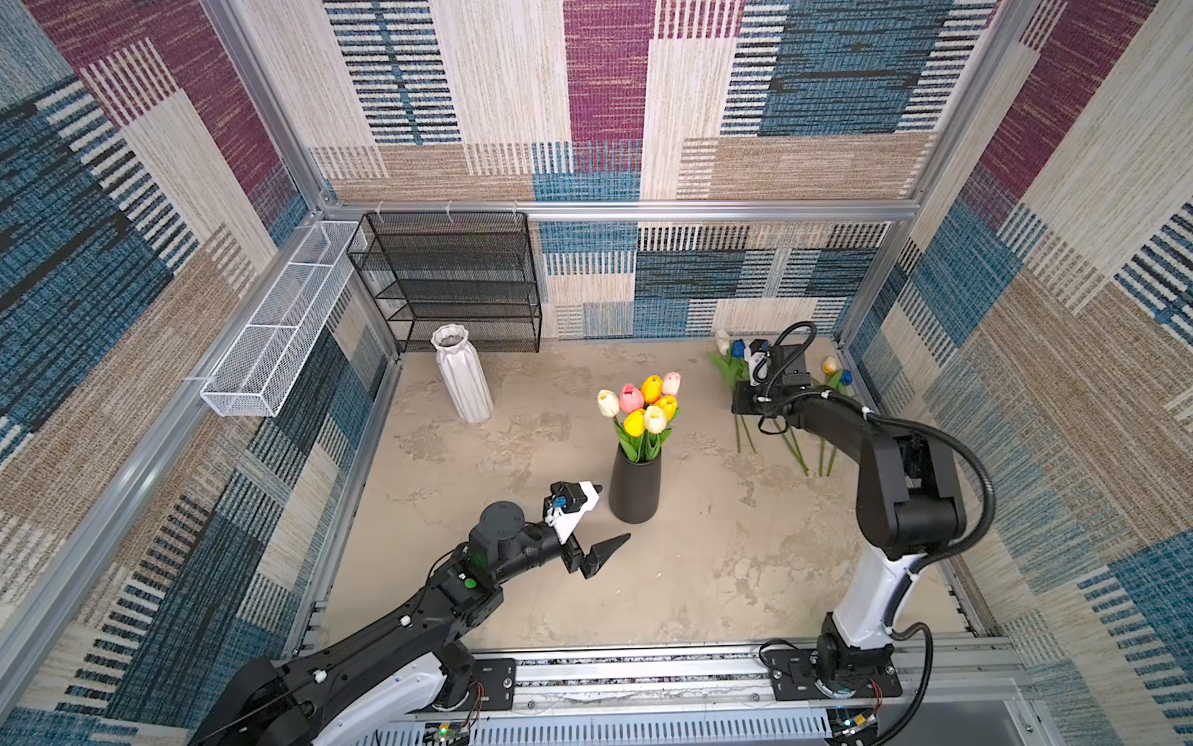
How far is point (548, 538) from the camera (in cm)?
67.0
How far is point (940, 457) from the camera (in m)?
0.533
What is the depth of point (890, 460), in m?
0.531
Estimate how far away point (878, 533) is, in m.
0.536
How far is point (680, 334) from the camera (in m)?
1.281
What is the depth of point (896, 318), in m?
1.078
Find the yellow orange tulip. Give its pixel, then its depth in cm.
(652, 385), 72.2 cm
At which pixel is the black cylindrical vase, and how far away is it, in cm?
(640, 482), 88.6 cm
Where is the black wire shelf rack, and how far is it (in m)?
(491, 295), 1.173 m
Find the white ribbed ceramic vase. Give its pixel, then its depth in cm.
(479, 405), 104.3 cm
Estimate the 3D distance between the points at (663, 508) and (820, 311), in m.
0.695
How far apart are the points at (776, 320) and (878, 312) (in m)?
0.235
